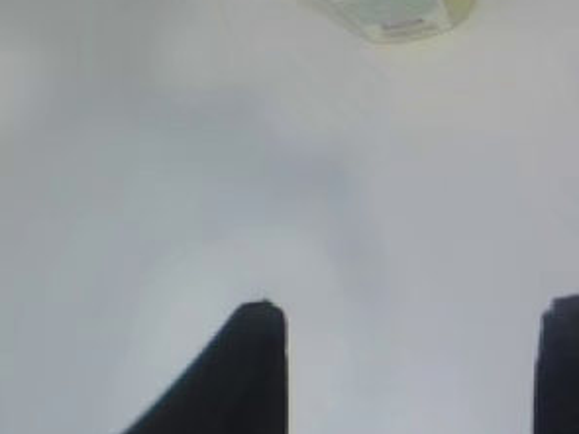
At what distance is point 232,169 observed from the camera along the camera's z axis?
1.505 ft

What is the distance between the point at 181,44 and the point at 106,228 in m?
0.10

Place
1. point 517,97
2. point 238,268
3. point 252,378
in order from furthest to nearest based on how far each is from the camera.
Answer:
1. point 238,268
2. point 517,97
3. point 252,378

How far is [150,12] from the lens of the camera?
1.557ft

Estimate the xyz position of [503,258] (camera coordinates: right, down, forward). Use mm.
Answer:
(94, 18, 421)

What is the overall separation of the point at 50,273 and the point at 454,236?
0.639 ft

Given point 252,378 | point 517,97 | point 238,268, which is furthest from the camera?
point 238,268

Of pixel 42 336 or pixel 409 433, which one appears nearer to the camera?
pixel 409 433

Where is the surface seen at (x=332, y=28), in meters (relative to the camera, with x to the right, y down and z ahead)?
(0.020, -0.088, 0.448)

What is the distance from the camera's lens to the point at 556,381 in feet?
0.34

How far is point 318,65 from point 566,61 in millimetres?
114

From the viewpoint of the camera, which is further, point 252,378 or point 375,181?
point 375,181

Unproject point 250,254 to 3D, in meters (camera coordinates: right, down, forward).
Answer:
(-0.018, 0.017, 0.455)

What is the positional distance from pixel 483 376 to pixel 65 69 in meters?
0.25

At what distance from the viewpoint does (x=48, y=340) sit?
48.1 centimetres

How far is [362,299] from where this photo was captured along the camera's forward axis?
0.44 m

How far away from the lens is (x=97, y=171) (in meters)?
0.48

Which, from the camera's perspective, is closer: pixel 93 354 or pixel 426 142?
pixel 426 142

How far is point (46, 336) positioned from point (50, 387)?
23 mm

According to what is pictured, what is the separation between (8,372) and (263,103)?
17.5 centimetres

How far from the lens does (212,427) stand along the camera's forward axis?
0.299ft

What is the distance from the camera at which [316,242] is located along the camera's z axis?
17.55 inches

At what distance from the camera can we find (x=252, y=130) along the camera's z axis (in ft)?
1.50
